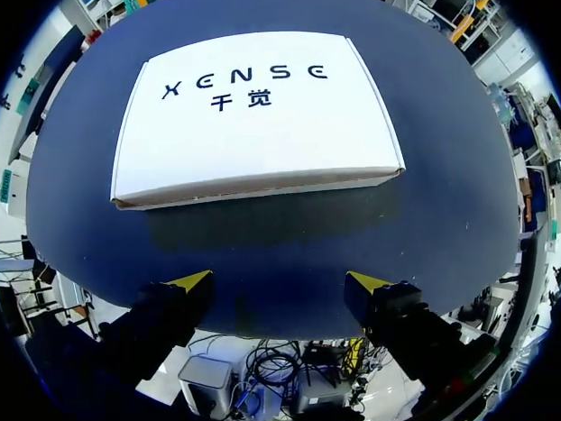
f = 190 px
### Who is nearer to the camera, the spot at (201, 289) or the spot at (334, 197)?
The spot at (201, 289).

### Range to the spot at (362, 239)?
13.6 cm.

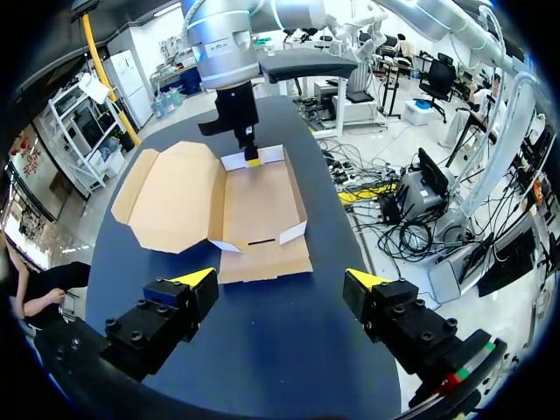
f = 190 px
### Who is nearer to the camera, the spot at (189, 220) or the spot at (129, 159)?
The spot at (189, 220).

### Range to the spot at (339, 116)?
148.6 cm.

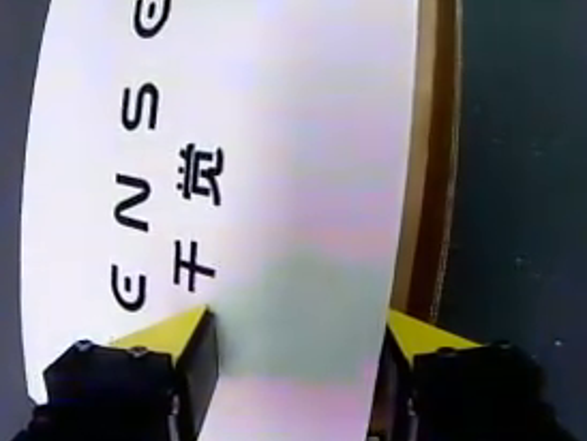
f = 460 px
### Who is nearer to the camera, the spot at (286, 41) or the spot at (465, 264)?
The spot at (286, 41).

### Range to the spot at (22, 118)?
19.4 cm.

